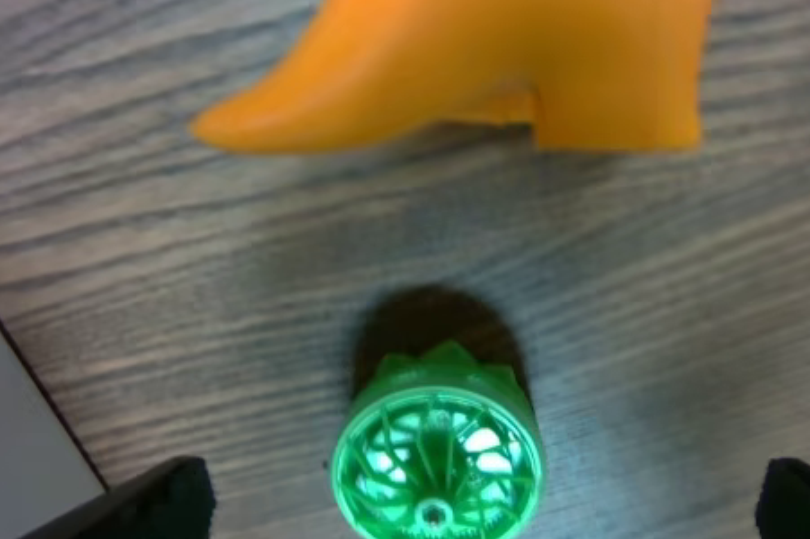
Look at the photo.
Question: How far ahead of the fingertips is the orange dinosaur, measured along the gripper's pointing direction?
Answer: 12mm

Question: Please state the horizontal and vertical adjustment that aligns the gripper's axis with the orange dinosaur.
1. 10mm right, then 67mm up
2. 10mm right, then 67mm down
Answer: 1. 10mm right, then 67mm up

